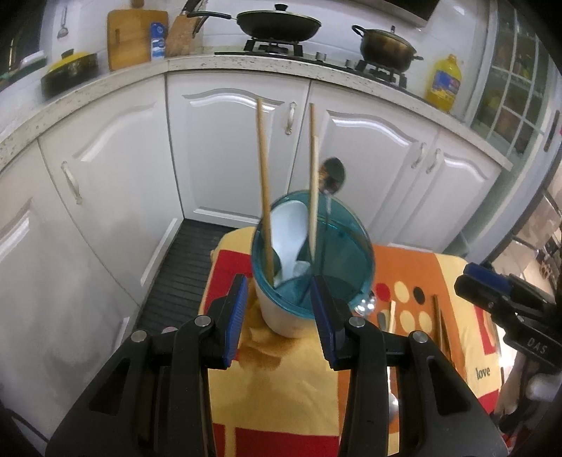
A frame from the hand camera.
the dark spoon at column 333, row 172 z-depth: 20 cm.
camera range to the white ladle at column 289, row 239: 23 cm.
the surface at column 328, row 196 depth from viewpoint: 22 cm.
depth of the surface at column 353, row 240: 22 cm.
the surface at column 227, row 194 depth estimate: 83 cm.
the surface at column 347, row 125 camera distance: 58 cm.
closer to camera (the surface at column 288, row 225 vs the surface at column 274, row 141): The surface at column 288, row 225.
